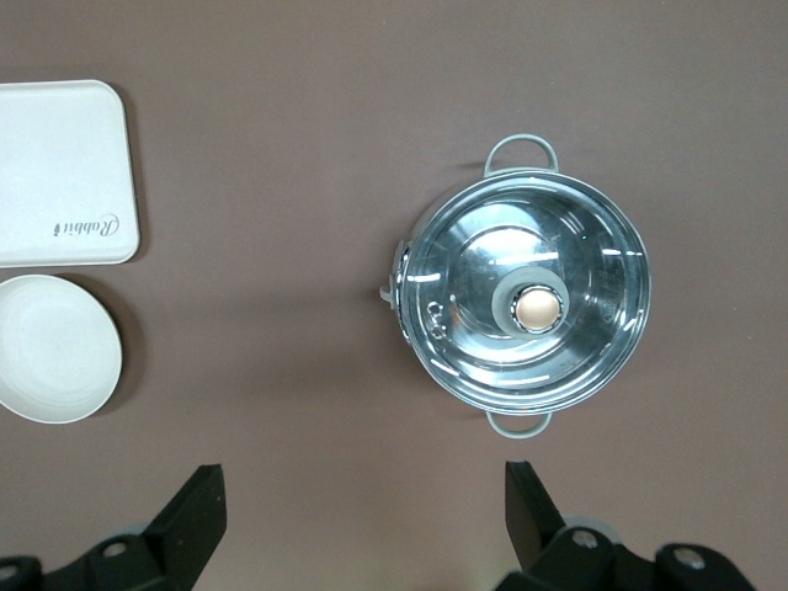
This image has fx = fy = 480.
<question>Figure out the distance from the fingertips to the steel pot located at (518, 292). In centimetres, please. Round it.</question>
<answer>29 centimetres</answer>
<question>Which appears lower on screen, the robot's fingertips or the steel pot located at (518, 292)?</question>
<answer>the robot's fingertips</answer>
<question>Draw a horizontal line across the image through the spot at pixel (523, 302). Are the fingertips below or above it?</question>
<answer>below</answer>
